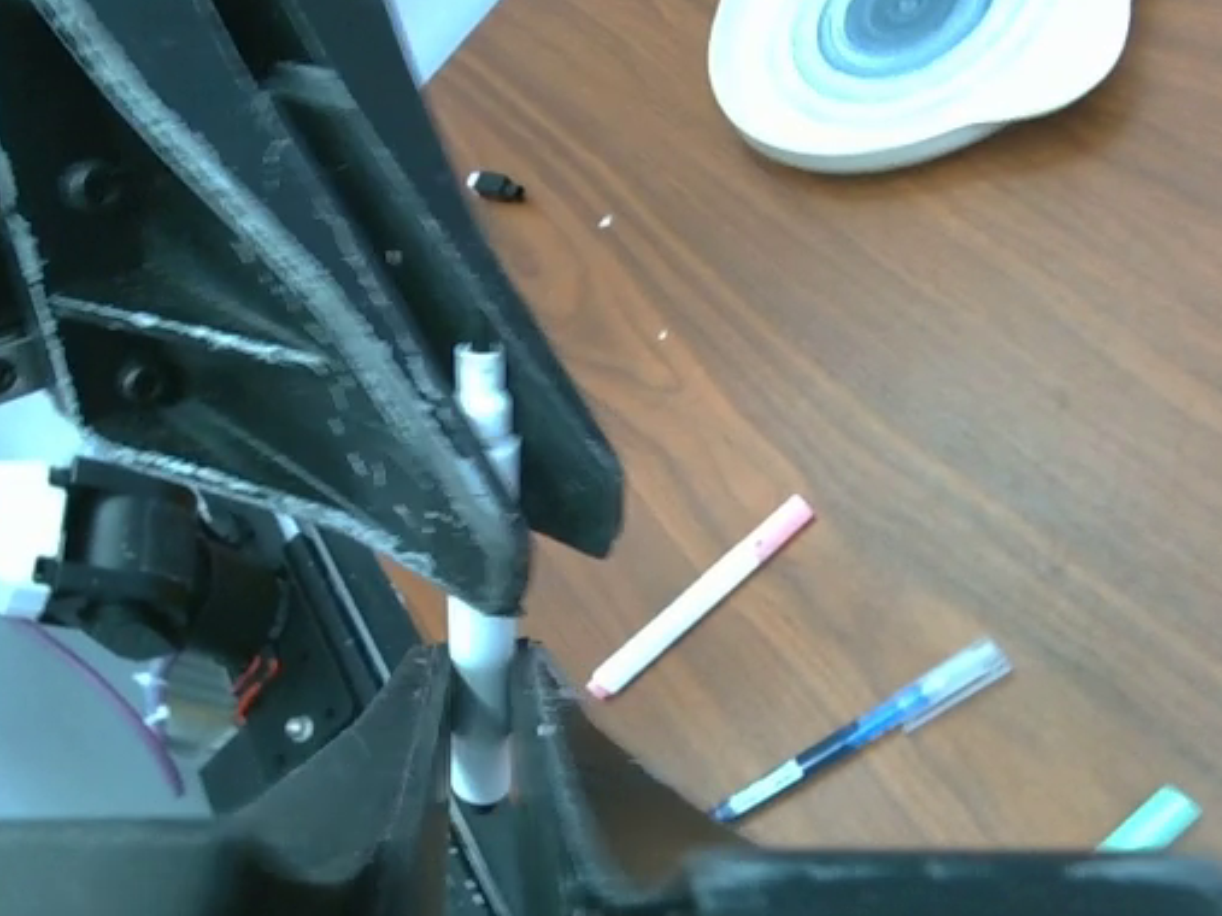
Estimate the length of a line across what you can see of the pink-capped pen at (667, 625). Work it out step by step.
Physical size ~ 12.3 cm
Edge pixels: (591, 693), (807, 504)
Size in pixels = sqrt((807 - 591)**2 + (693 - 504)**2) = 287 px
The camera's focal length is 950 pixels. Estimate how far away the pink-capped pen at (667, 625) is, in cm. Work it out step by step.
Depth = focal length * physical size / size in pixels = 950 * 12.3 / 287 = 40.7 cm
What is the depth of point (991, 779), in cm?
33.1
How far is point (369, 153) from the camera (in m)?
0.115
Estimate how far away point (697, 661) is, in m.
0.407
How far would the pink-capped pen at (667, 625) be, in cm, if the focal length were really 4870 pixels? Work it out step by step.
Depth = focal length * physical size / size in pixels = 4870 * 12.3 / 287 = 208.7 cm
